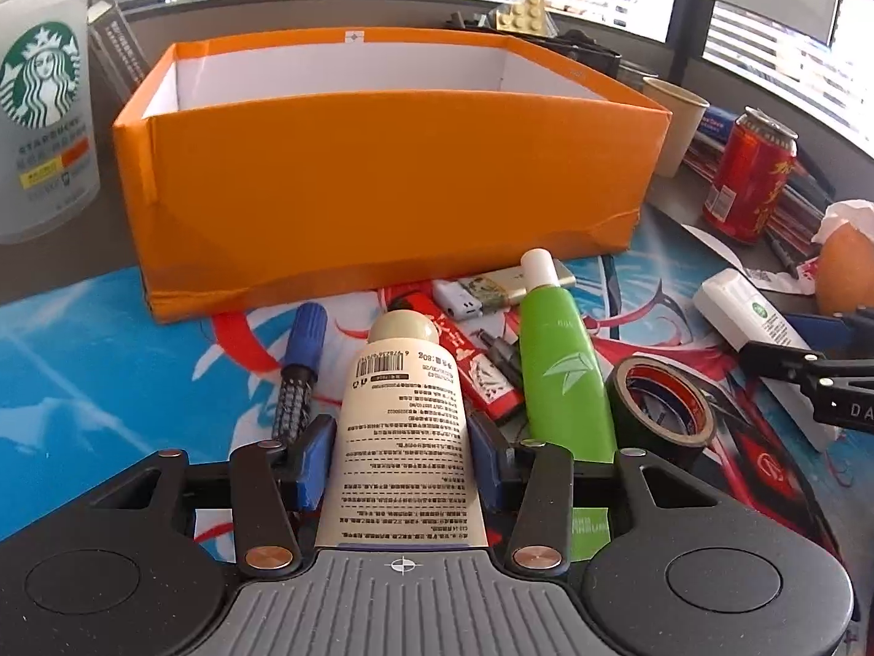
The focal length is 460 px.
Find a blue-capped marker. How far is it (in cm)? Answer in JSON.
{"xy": [299, 371], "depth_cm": 17.6}
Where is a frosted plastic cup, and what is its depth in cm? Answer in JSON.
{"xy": [30, 180], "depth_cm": 22.8}
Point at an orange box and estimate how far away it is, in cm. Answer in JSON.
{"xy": [296, 164], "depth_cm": 17.1}
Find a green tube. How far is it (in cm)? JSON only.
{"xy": [569, 413], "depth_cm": 15.9}
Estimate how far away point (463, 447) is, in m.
0.121
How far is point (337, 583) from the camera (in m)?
0.055
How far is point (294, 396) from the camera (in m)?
0.169
